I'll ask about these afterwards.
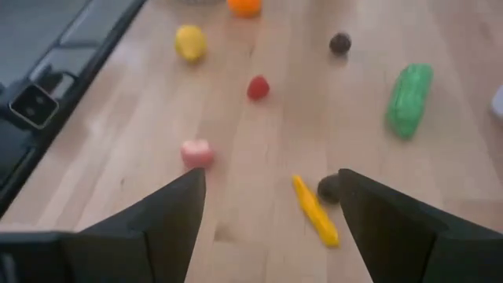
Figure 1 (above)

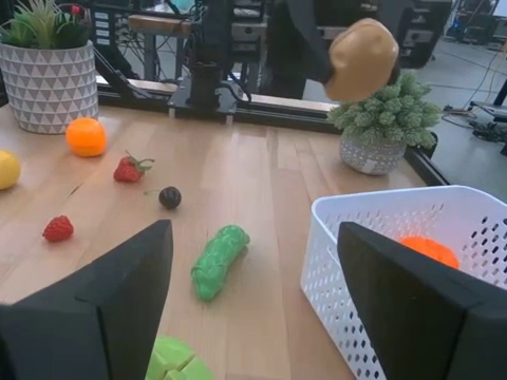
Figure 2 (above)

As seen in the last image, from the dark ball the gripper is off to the right.
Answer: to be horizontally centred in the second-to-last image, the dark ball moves left.
